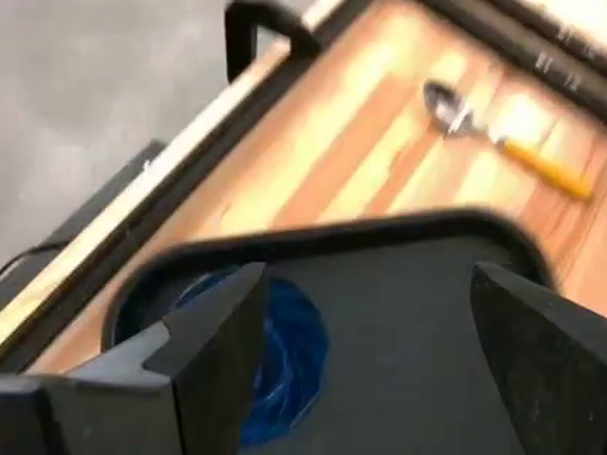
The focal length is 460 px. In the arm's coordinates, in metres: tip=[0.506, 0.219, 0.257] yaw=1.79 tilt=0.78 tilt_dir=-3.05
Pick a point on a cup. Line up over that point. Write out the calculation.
Cup: at (285, 361)
Where the gripper would land: (306, 367)
Offset right in the picture ≈ -0.015 m
Offset up in the picture ≈ 0.002 m
Picture right, in the arm's axes = (cos(yaw), sin(yaw)) = (cos(1.79), sin(1.79)) = (-0.217, 0.976)
Picture up, in the arm's axes = (-sin(yaw), cos(yaw)) = (-0.976, -0.217)
Move = offset right * picture right + offset up * picture up = -0.015 * (-0.217, 0.976) + 0.002 * (-0.976, -0.217) = (0.001, -0.015) m
Goal = tip + move = (0.506, 0.219) + (0.001, -0.015) = (0.507, 0.204) m
Length of the move = sqrt(0.001^2 + (-0.015)^2) = 0.015 m
Lined up before moving (within 0.02 m)? 0.015 < 0.02, so yes
